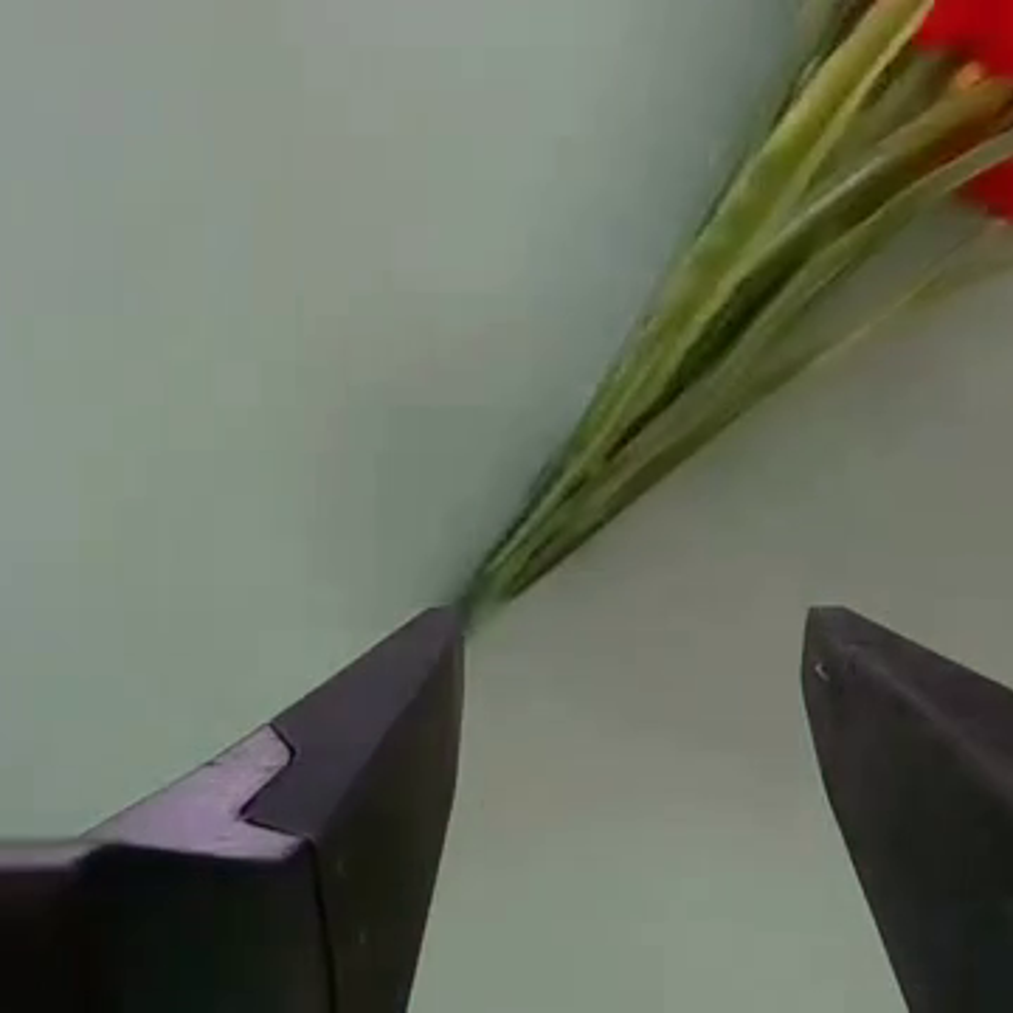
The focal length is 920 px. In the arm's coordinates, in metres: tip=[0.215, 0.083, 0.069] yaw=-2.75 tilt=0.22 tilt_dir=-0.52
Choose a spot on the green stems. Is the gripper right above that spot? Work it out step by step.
Green stems: pixel (659, 423)
Going straight down, the gripper lands at: (673, 522)
Gap right in the picture ≈ -0.002 m
Gap up in the picture ≈ 0.020 m
Picture right, in the arm's axes = (cos(yaw), sin(yaw)) = (cos(-2.75), sin(-2.75)) = (-0.924, -0.382)
Picture up, in the arm's axes = (-sin(yaw), cos(yaw)) = (0.382, -0.924)
Move = gap right × picture right + gap up × picture up = -0.002 × (-0.924, -0.382) + 0.020 × (0.382, -0.924) = (0.009, -0.018) m
Goal = tip + move = (0.215, 0.083) + (0.009, -0.018) = (0.224, 0.065) m
Length of the move = √(0.009² + (-0.018)²) = 0.02012 m
Lined up (within 0.02 m)? 0.02012 ≥ 0.02, so no
